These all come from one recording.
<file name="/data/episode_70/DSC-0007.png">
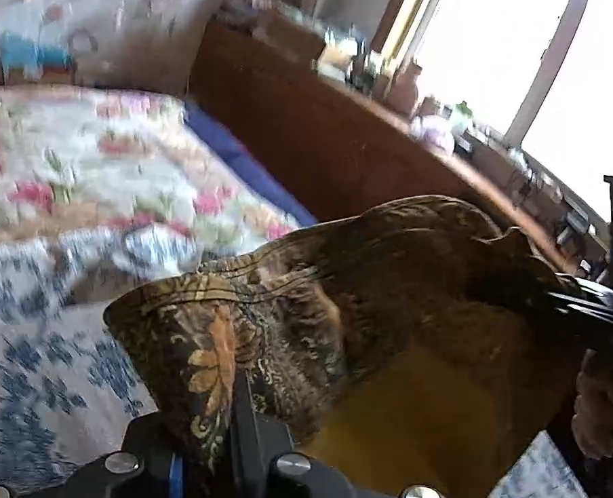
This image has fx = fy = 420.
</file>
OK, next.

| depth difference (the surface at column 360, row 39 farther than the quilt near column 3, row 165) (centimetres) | 113.8 |
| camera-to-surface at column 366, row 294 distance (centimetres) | 16.8 |
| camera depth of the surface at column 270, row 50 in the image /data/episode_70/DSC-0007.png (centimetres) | 168.7 |
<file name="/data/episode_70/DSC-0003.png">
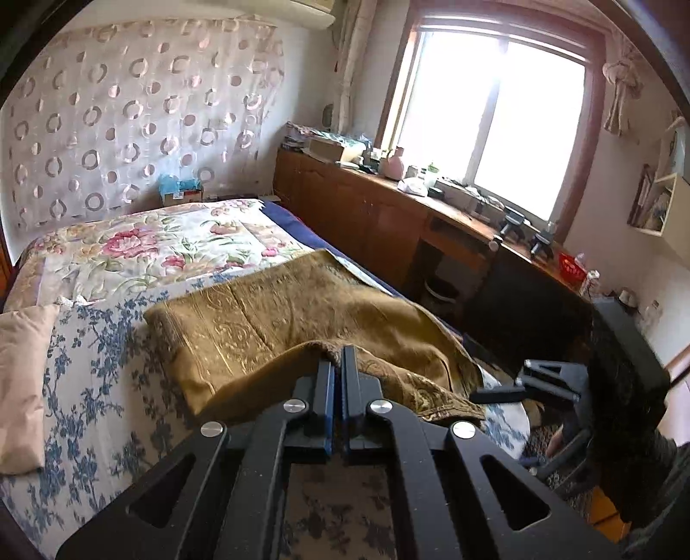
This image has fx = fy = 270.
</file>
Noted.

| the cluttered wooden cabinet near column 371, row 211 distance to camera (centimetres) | 154.6 |
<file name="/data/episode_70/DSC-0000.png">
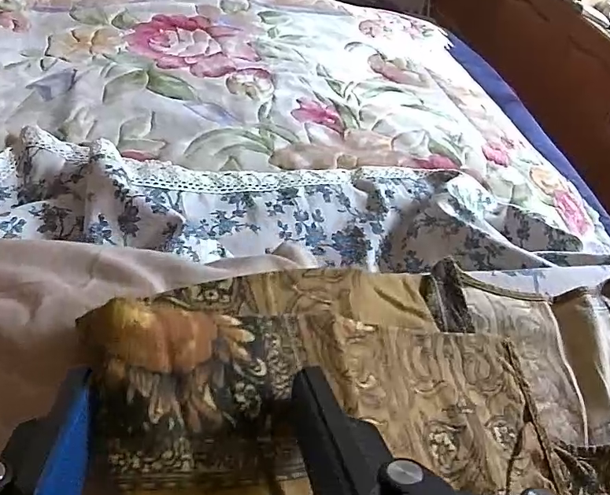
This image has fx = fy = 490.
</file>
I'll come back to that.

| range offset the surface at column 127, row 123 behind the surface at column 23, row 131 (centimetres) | 9.1 |
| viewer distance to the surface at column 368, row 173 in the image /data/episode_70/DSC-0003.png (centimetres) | 167.6 |
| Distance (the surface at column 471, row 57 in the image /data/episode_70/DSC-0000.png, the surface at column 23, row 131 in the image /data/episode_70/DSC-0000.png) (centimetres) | 116.4 |
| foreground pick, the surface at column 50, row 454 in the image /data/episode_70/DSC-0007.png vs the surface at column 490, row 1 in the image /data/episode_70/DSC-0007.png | surface at column 50, row 454 in the image /data/episode_70/DSC-0007.png |
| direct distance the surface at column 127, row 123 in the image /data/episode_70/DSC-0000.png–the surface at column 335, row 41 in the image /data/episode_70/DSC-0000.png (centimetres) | 58.9 |
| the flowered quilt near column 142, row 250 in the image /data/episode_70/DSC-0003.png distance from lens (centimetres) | 81.8 |
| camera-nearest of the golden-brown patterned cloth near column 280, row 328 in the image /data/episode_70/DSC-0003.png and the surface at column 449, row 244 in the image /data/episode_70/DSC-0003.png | golden-brown patterned cloth near column 280, row 328 in the image /data/episode_70/DSC-0003.png |
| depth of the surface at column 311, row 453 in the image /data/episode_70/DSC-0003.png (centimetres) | 6.4 |
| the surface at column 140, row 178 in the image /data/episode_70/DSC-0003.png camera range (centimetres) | 138.1 |
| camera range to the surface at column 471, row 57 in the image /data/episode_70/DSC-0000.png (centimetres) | 125.0 |
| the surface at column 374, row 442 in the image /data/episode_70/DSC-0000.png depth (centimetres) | 8.9 |
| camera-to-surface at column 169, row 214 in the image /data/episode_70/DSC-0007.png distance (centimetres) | 79.8 |
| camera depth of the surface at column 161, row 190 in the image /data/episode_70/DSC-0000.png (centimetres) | 54.2 |
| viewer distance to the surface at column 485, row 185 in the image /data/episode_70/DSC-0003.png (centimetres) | 142.9 |
